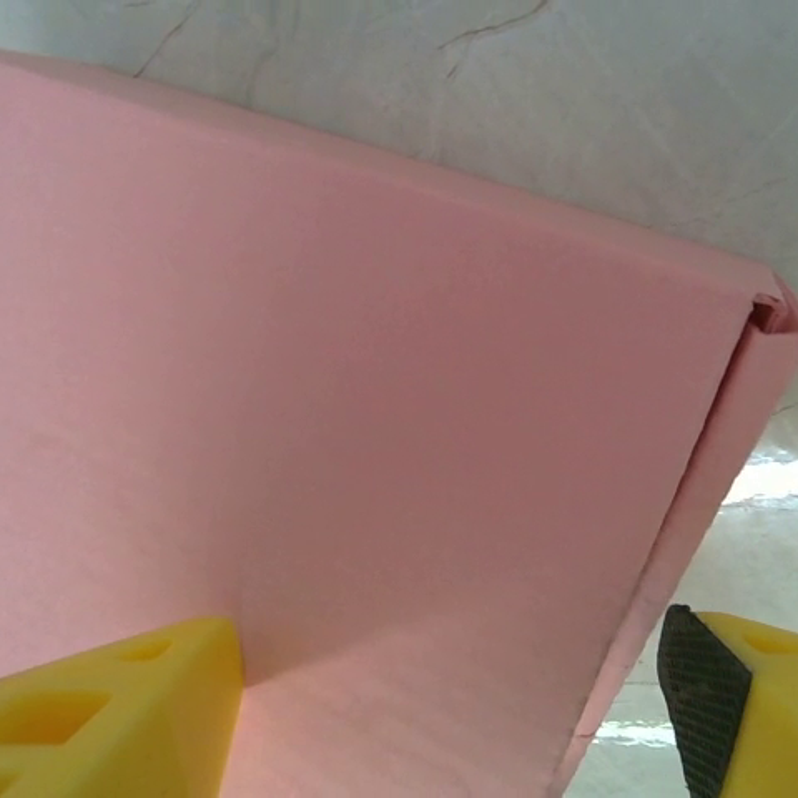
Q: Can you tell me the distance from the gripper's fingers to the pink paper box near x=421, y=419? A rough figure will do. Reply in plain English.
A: My estimate: 0.04m.
